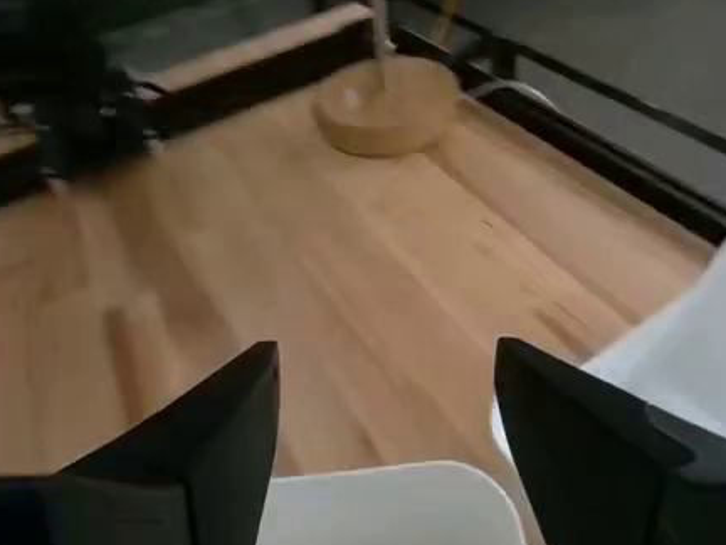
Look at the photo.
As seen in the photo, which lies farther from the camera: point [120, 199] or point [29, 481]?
point [120, 199]
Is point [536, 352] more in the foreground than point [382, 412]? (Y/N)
Y
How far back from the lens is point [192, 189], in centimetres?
52.0 cm
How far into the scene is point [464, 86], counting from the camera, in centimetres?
57.8 cm
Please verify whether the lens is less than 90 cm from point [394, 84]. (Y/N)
Y
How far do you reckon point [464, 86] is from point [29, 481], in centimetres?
59.7 cm
